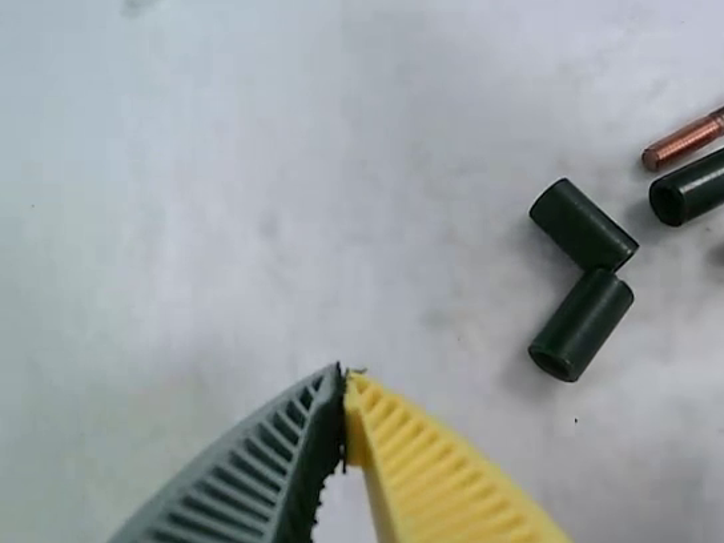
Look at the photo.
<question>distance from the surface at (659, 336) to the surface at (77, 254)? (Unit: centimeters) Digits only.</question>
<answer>19.8</answer>
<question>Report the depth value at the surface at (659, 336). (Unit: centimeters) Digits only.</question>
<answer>19.0</answer>
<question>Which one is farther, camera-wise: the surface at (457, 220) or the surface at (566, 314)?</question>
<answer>surface at (457, 220)</answer>
